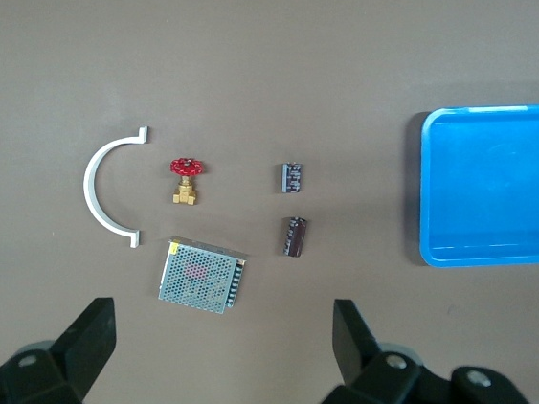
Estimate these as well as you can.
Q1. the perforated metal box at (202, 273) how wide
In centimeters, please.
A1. ~12.4 cm

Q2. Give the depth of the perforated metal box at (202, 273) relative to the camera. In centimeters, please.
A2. ~60.9 cm

